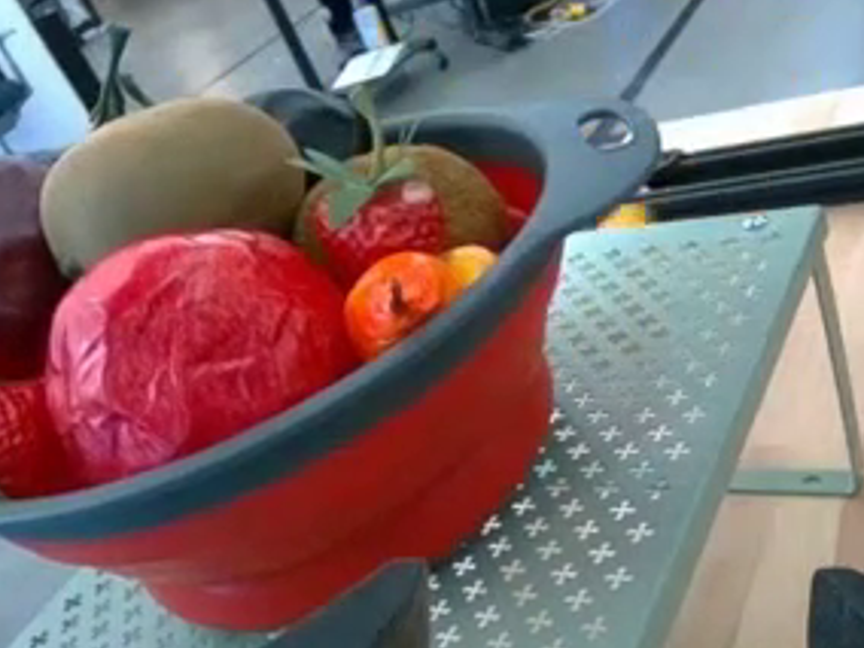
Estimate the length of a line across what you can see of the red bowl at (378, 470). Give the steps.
Physical size ≈ 16.0 cm
Opposite edges: (135, 576), (655, 159)
Size in the image = √((655 - 135)² + (576 - 159)²) = 667 px
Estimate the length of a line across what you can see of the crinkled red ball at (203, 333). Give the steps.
Physical size ≈ 6.9 cm
Opposite edges: (47, 390), (336, 286)
Size in the image = √((336 - 47)² + (390 - 286)²) = 307 px
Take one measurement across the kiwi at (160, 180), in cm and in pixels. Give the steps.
Physical size ≈ 6.7 cm
Opposite edges: (41, 205), (298, 153)
Size in the image = √((298 - 41)² + (205 - 153)²) = 262 px
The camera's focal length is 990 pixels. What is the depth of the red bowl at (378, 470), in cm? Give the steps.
Distance = focal length · physical size / size in the image = 990 · 16.0 / 667 = 23.7 cm
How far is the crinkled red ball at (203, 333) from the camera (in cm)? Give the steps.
Distance = focal length · physical size / size in the image = 990 · 6.9 / 307 = 22.3 cm
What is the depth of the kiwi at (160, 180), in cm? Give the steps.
Distance = focal length · physical size / size in the image = 990 · 6.7 / 262 = 25.3 cm
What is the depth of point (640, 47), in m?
3.584
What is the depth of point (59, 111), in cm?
487.2
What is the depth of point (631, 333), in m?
0.333
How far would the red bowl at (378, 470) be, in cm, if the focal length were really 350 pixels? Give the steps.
Distance = focal length · physical size / size in the image = 350 · 16.0 / 667 = 8.4 cm
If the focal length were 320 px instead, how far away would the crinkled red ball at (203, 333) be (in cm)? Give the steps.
Distance = focal length · physical size / size in the image = 320 · 6.9 / 307 = 7.2 cm
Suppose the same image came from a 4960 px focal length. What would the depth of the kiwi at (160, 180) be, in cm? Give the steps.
Distance = focal length · physical size / size in the image = 4960 · 6.7 / 262 = 126.8 cm
